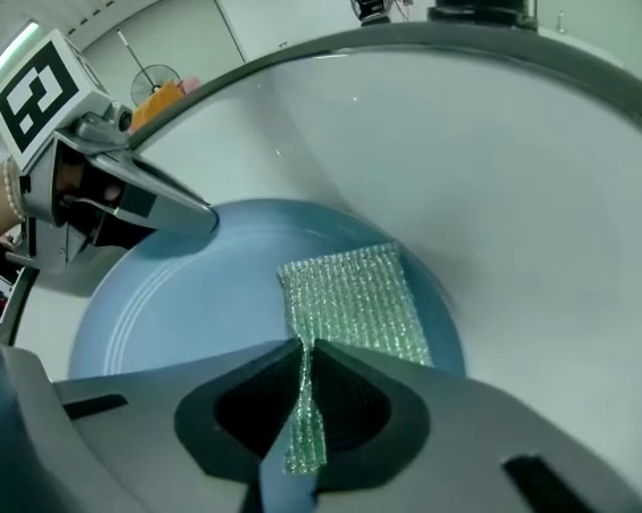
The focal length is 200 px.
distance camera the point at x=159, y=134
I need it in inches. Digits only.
6.1
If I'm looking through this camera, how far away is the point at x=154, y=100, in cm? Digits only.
76.9
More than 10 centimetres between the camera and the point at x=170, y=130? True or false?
True
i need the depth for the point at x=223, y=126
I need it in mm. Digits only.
172
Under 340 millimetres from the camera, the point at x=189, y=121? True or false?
True
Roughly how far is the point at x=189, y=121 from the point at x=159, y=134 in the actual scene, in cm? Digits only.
3.5
